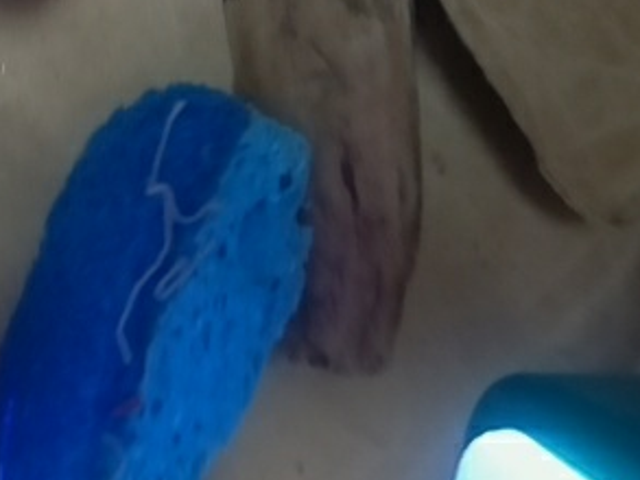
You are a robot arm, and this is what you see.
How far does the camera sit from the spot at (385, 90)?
94 mm

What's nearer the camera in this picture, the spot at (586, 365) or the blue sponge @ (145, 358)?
The blue sponge @ (145, 358)

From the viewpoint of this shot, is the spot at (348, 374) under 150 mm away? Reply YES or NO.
YES

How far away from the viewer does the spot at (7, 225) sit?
91 mm

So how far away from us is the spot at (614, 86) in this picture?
111 mm

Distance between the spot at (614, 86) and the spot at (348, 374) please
57 mm

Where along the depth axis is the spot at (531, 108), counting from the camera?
107 mm

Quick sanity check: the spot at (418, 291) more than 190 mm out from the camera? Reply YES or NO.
NO

